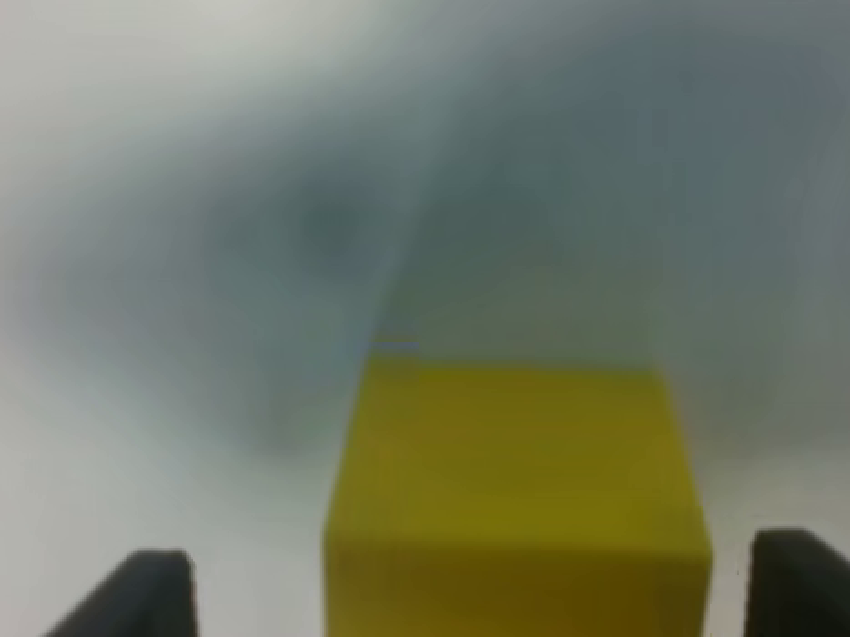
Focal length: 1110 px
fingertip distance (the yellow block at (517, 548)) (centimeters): 1.3
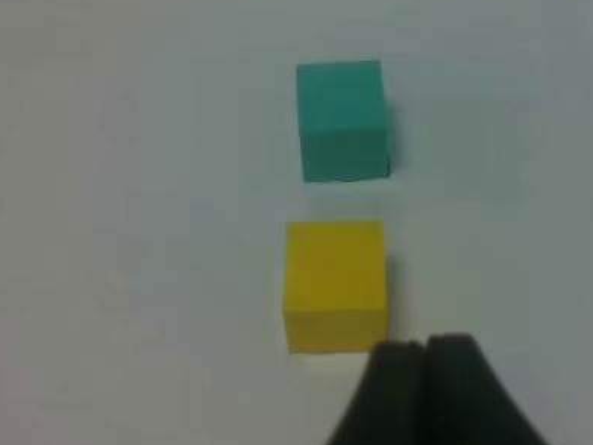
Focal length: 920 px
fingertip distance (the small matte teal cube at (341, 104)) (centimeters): 30.4
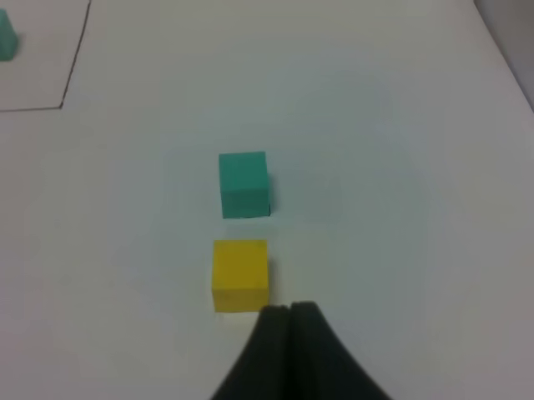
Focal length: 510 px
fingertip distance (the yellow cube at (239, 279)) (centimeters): 24.3
